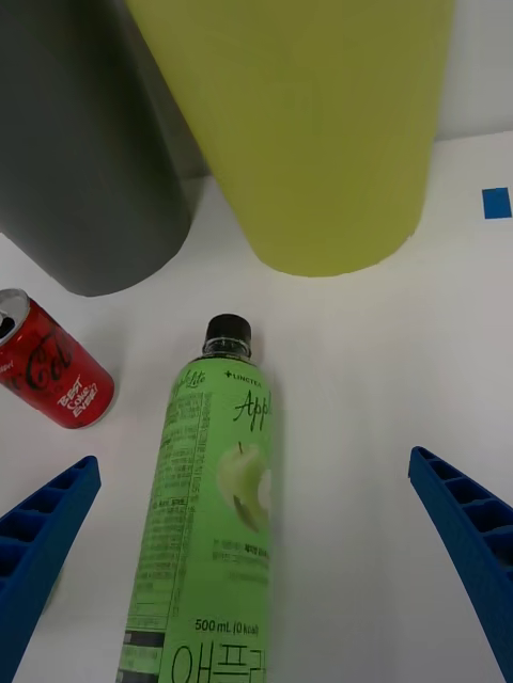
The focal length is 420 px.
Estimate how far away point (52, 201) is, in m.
0.32
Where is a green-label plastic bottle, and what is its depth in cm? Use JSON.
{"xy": [200, 593], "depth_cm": 17.1}
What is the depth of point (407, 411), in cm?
25.8
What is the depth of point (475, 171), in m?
0.37
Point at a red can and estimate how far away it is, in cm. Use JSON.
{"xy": [34, 356], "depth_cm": 25.6}
